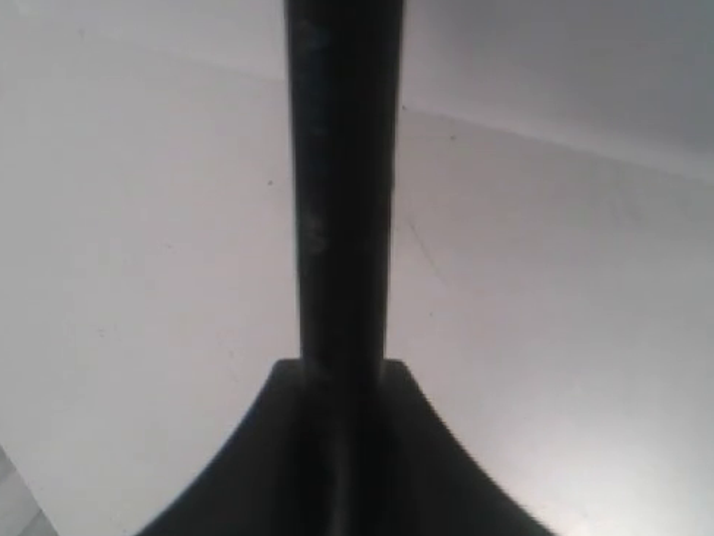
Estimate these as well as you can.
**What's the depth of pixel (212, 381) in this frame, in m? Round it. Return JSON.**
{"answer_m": 0.22}

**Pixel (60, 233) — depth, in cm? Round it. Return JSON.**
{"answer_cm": 21}

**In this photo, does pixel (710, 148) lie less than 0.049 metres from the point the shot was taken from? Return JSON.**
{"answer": false}

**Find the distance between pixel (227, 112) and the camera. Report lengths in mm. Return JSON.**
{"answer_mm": 143}

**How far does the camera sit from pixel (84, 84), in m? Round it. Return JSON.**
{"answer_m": 0.16}

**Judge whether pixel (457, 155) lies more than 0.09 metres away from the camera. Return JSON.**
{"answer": true}

